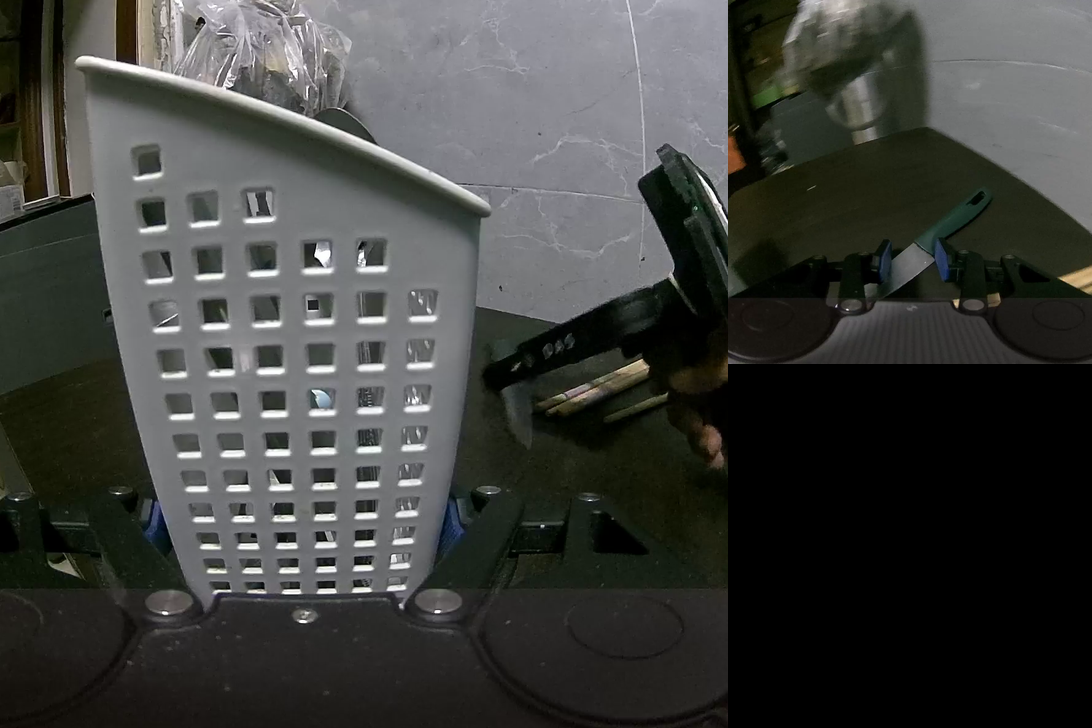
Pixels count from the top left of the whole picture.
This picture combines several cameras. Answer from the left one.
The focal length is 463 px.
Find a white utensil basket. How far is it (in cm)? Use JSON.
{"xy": [288, 329], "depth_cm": 8.4}
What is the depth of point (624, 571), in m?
0.058
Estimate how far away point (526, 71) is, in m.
0.375
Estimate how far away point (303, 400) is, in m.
0.090
